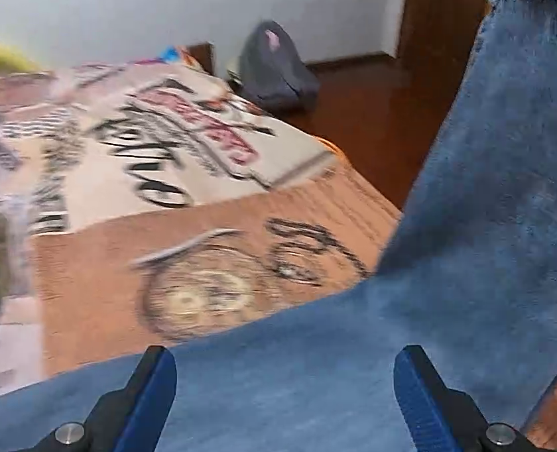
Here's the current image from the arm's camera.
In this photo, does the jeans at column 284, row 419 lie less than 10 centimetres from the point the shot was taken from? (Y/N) N
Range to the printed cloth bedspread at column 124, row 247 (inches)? roughly 15 inches
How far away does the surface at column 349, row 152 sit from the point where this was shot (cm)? roughly 153 centimetres
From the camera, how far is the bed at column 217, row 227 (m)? roughly 0.43 metres
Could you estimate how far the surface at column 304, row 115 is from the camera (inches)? roughly 68 inches
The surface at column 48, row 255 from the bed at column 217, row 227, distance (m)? roughly 0.18 metres
